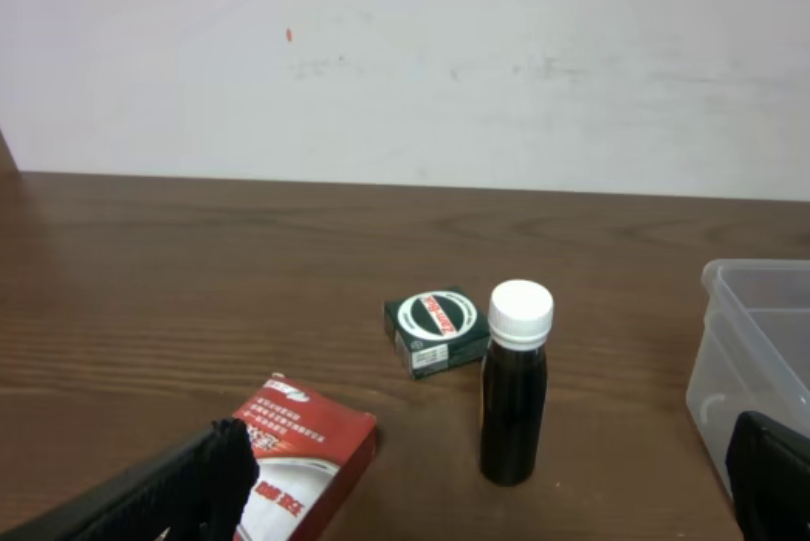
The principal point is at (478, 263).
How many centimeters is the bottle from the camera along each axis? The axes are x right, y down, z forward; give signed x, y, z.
(2.0, 1.9, 22.9)
